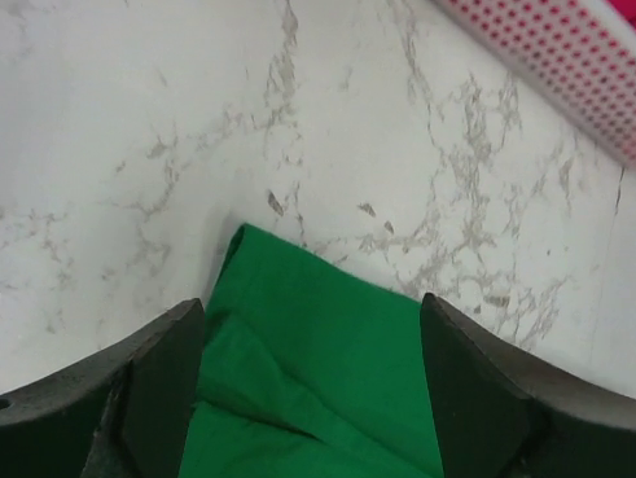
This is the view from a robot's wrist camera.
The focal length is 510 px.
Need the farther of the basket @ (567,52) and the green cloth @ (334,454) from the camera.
basket

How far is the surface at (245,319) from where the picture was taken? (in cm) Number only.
27.5

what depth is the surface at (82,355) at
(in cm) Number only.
23.7

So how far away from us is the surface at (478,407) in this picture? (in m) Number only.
0.097

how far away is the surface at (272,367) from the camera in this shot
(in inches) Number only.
10.9

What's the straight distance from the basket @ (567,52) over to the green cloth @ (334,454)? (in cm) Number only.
30.7

